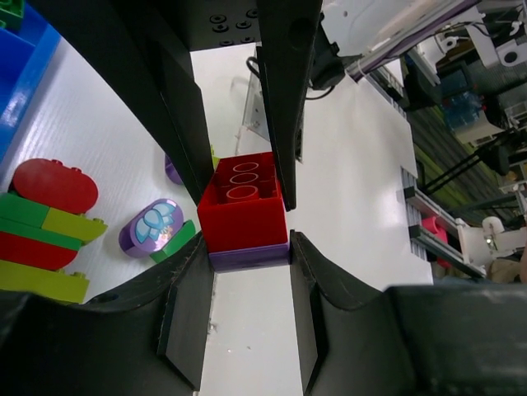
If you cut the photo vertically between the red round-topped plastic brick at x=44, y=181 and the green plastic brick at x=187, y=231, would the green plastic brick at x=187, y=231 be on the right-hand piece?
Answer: yes
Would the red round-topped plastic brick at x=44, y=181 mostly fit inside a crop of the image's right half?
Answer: no
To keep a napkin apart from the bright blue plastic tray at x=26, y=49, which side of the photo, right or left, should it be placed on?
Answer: right
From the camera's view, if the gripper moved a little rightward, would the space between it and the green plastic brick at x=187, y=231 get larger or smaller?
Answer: larger
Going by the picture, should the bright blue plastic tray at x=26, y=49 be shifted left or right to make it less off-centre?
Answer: right
